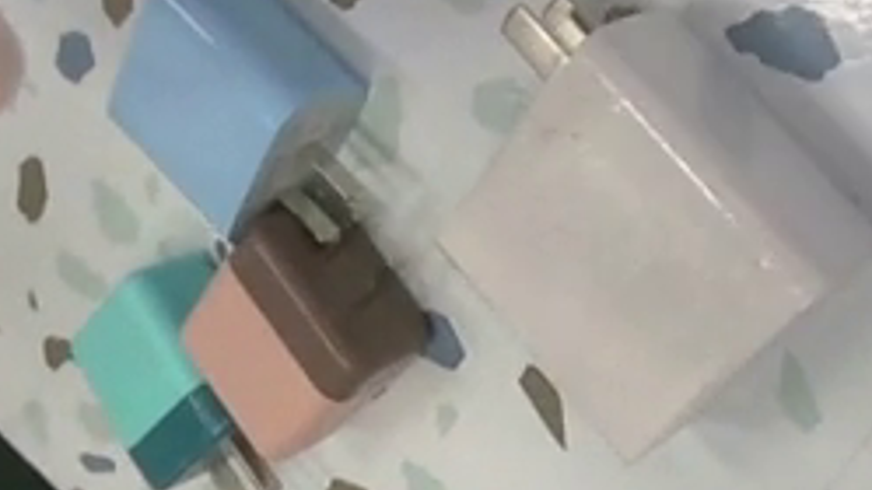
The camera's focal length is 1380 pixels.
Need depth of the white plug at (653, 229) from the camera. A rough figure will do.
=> About 0.22 m
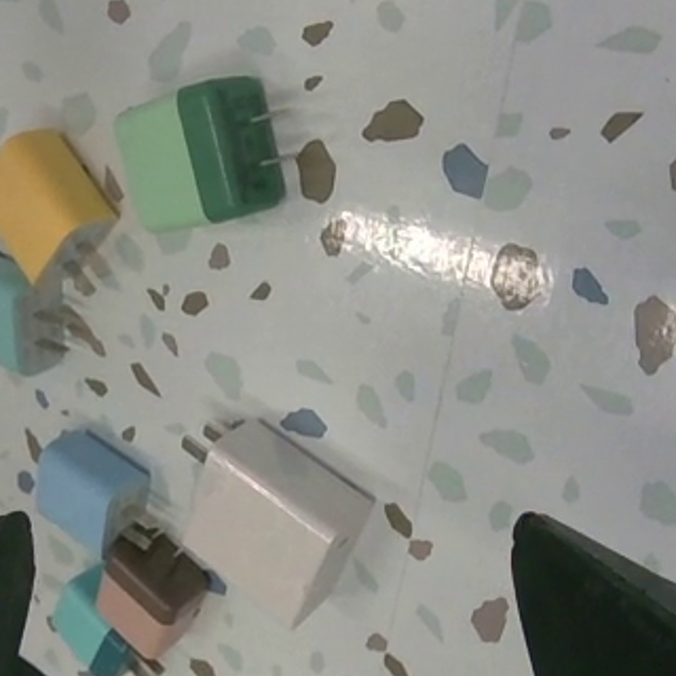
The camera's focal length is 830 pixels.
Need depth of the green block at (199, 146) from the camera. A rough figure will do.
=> About 0.25 m
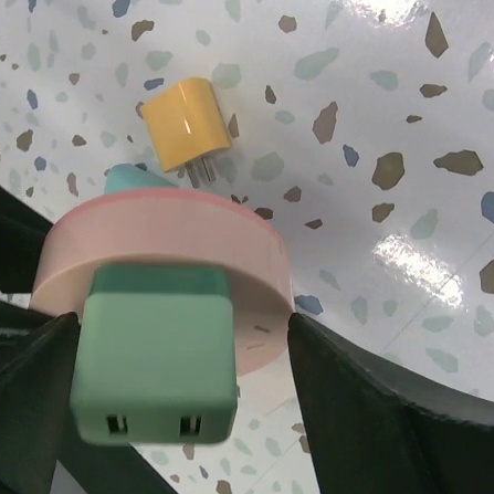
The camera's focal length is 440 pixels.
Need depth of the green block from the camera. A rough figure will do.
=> About 0.10 m
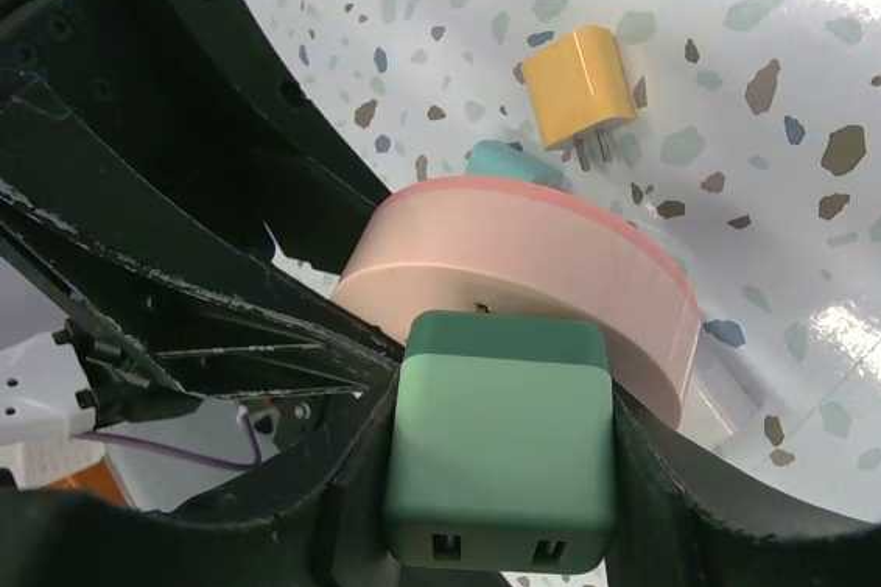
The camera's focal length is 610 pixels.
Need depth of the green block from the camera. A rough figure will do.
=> About 0.10 m
